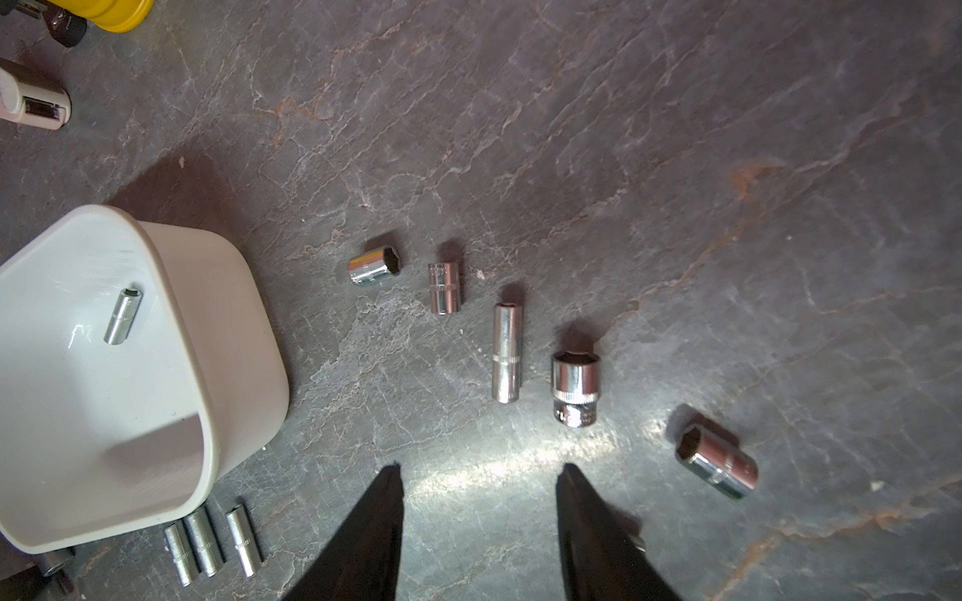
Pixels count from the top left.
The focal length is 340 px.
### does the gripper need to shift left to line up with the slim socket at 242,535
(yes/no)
yes

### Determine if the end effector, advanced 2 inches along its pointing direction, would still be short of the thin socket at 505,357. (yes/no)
yes

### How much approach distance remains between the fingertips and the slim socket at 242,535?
roughly 3.4 inches

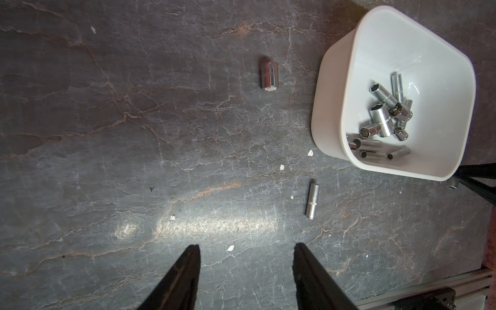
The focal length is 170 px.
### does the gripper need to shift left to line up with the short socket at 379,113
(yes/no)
no

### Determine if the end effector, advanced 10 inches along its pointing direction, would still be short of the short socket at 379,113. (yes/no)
no

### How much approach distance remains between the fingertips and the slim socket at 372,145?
roughly 6.9 inches

